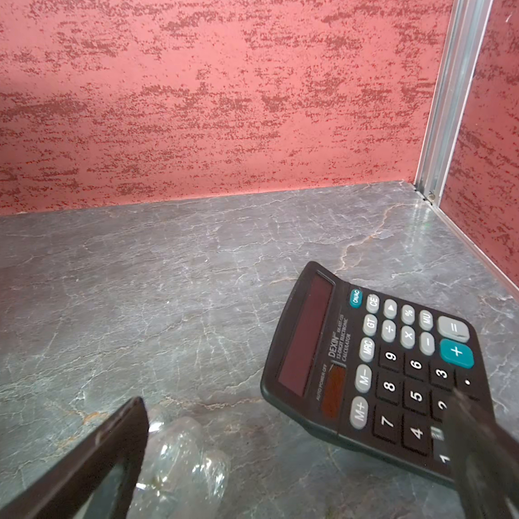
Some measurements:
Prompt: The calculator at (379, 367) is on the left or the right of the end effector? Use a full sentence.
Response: To reach the calculator at (379, 367), the hand has to go right.

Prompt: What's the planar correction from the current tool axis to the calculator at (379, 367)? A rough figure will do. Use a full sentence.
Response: To center the calculator at (379, 367) on the tool axis, the gripper moves 6cm right and 7cm down.

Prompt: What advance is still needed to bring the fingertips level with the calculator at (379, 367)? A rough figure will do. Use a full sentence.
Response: The along-axis distance from the fingertips to the calculator at (379, 367) works out to 9cm.

